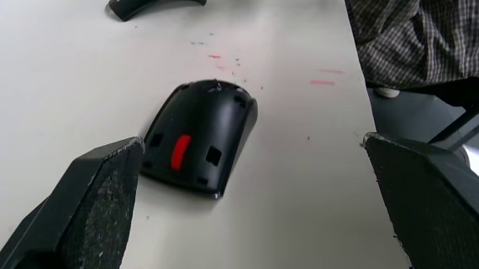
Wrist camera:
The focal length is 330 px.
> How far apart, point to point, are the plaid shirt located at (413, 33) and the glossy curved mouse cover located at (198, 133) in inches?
30.5
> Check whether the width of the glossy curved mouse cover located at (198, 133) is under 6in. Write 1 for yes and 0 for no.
1
